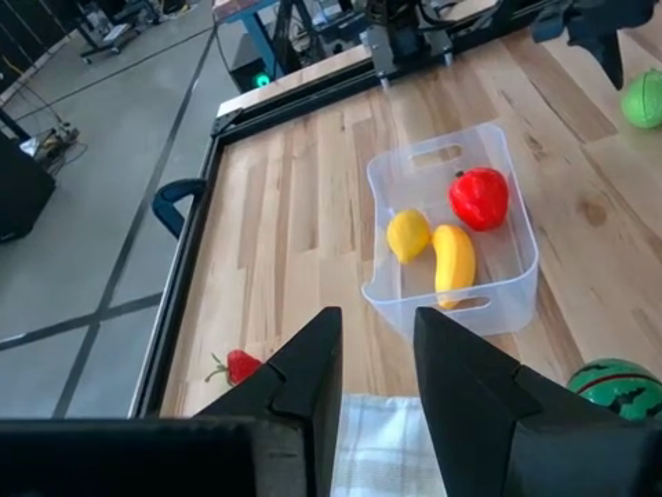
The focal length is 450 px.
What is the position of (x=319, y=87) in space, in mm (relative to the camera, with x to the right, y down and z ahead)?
(-21, -294, 821)

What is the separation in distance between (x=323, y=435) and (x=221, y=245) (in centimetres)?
59.5

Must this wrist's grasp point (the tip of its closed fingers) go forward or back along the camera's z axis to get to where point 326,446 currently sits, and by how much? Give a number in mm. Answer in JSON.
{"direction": "back", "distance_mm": 34}

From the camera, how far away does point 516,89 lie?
60.0cm

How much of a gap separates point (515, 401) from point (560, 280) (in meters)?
0.375

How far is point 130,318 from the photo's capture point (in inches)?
86.97

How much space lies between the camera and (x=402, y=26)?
0.701 meters

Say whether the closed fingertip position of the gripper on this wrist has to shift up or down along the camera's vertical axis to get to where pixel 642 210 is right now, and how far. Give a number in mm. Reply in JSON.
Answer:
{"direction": "up", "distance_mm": 55}

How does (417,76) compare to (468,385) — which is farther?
(417,76)

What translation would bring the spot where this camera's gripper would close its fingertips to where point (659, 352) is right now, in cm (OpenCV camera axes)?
(23.2, 5.8, 21.2)

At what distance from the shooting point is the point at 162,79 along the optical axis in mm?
4629

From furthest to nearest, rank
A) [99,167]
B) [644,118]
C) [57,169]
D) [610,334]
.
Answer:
[57,169] > [99,167] > [644,118] > [610,334]

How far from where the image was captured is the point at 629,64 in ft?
1.760

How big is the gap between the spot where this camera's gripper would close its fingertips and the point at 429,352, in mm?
19

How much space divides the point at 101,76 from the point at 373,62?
18.731 feet

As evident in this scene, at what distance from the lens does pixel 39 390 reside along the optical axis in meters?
2.137

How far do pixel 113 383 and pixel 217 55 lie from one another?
3.503m

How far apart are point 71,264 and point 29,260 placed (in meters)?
0.545

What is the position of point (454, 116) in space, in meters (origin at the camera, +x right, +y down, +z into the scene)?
(0.173, -0.184, 0.619)

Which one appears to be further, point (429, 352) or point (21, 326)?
point (21, 326)

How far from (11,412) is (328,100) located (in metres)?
2.244

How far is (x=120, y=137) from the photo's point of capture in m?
4.005

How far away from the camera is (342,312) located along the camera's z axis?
0.474 metres

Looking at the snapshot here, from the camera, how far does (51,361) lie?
2.246m

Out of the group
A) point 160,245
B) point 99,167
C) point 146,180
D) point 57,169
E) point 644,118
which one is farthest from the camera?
point 57,169

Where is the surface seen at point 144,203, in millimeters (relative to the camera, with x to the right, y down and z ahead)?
(-1227, -295, 2973)

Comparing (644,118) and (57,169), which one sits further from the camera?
(57,169)
